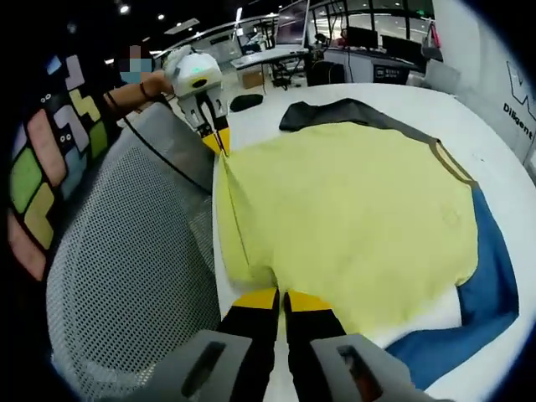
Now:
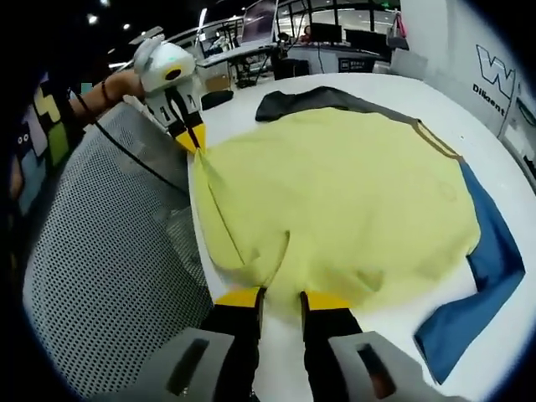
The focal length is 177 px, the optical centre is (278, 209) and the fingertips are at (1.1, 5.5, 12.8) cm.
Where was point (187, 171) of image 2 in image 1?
[212, 169]
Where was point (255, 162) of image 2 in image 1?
[272, 171]
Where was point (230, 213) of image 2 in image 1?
[244, 217]
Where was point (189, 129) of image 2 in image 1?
[216, 132]
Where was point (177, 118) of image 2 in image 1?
[205, 121]
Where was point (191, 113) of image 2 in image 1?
[218, 117]
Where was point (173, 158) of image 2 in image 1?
[202, 156]
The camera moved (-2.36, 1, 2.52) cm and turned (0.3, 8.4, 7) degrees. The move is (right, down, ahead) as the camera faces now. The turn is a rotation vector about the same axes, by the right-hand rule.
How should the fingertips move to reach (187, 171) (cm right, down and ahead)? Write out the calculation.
In image 1: (212, 169)
Lens distortion: too large to triangulate
Estimated depth ≈ 25.1 cm
Right of the camera ≈ -14.6 cm
Down from the camera ≈ -6.2 cm
Offset = (right, down, depth) - fingertips = (-14.6, -6.2, 25.1) - (1.1, 5.5, 12.8) = (-15.7, -11.7, 12.3) cm
Between the fingers? no
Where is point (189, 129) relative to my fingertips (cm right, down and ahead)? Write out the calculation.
In image 1: (216, 132)
Lens distortion: too large to triangulate
Estimated depth ≈ 21.8 cm
Right of the camera ≈ -13.1 cm
Down from the camera ≈ -11.9 cm
Offset = (right, down, depth) - fingertips = (-13.1, -11.9, 21.8) - (1.1, 5.5, 12.8) = (-14.2, -17.4, 9.0) cm
Between the fingers? no
